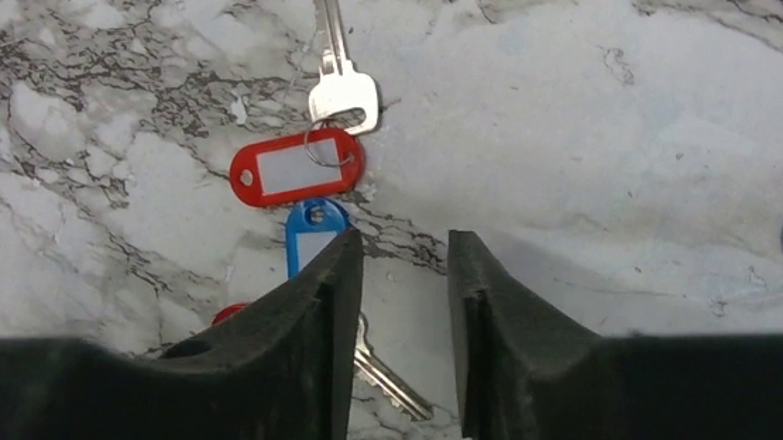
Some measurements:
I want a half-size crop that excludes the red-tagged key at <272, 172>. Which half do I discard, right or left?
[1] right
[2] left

[2] left

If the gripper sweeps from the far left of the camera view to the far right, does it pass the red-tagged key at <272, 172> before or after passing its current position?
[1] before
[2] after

[1] before

